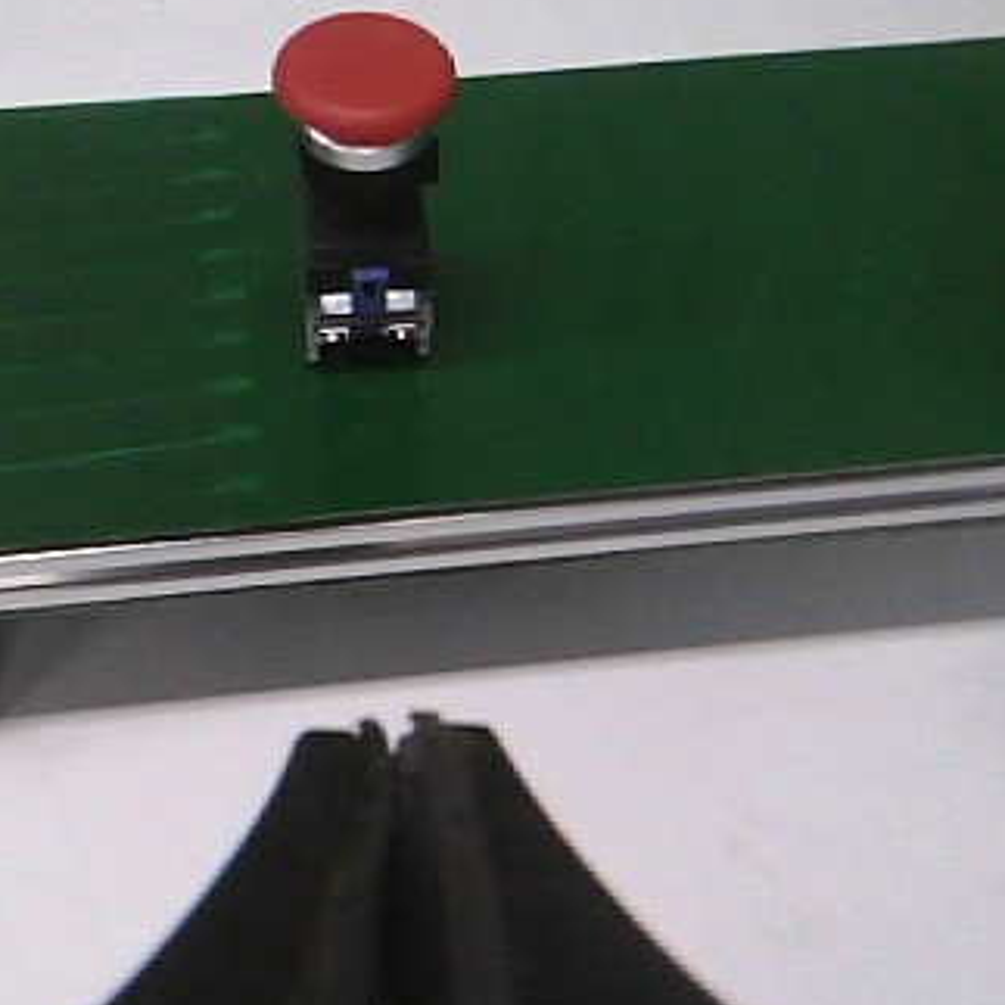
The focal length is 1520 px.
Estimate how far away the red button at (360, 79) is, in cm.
30.4
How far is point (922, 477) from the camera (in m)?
0.345
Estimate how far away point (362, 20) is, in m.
0.316
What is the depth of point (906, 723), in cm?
38.5
